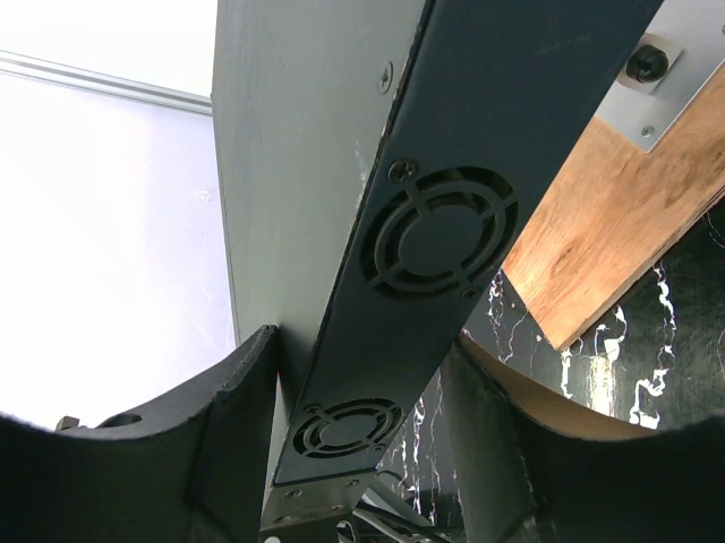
The depth at the surface at (460, 179) is 0.085 meters.
The estimated distance from the surface at (460, 179) to the surface at (467, 65) is 0.022 meters.
Looking at the surface at (551, 515) and the surface at (407, 261), the one further back is the surface at (407, 261).
